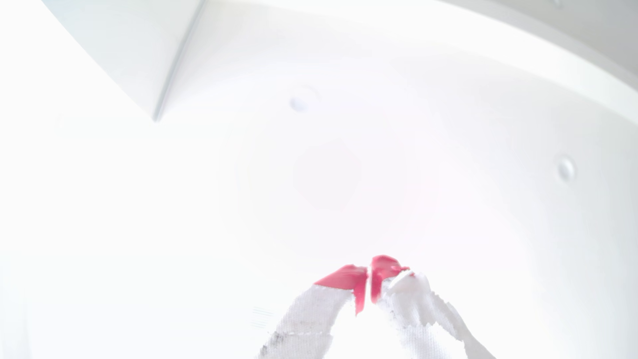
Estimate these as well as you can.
### Distance of pixel (566, 98) from the lens?
(A) 21 in (B) 11 in (C) 39 in (D) 75 in
B

### Distance of pixel (13, 182) from the lens?
(A) 8 in (B) 5 in
A

### Distance of pixel (52, 317) from the lens?
(A) 8 in (B) 13 in
A

### Distance of pixel (560, 172) from the lens?
(A) 10 in (B) 5 in
A

### Distance of pixel (323, 42) from the lens?
(A) 3 in (B) 11 in (C) 4 in (D) 7 in
B

### Distance of pixel (409, 25) from the lens?
(A) 4 in (B) 11 in (C) 7 in
B

### Between pixel (566, 98) and pixel (409, 25), what's the distance?
(A) 12 in (B) 5 in
B

### Depth of pixel (305, 239) from the viewer?
(A) 3 in (B) 2 in (C) 5 in (D) 9 in
D

